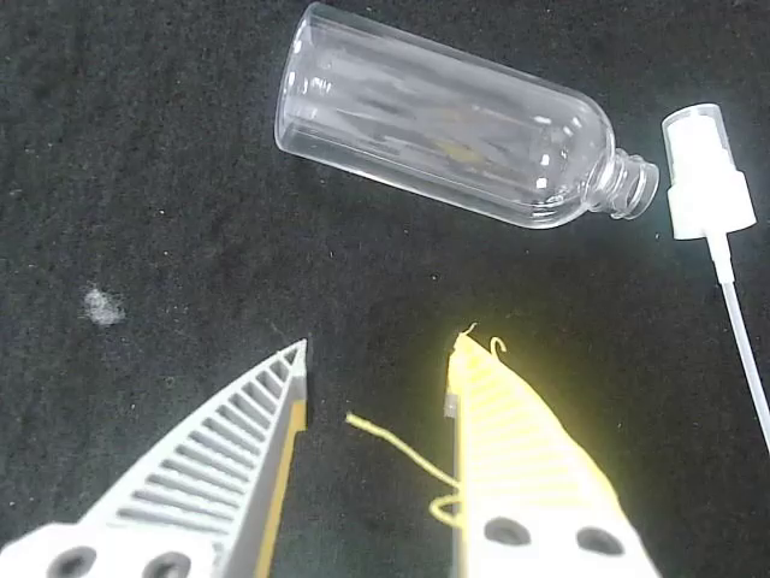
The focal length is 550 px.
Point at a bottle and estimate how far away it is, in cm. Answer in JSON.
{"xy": [380, 102], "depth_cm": 15.3}
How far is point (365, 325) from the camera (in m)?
0.18
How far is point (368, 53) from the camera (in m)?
0.15
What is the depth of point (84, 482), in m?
0.16
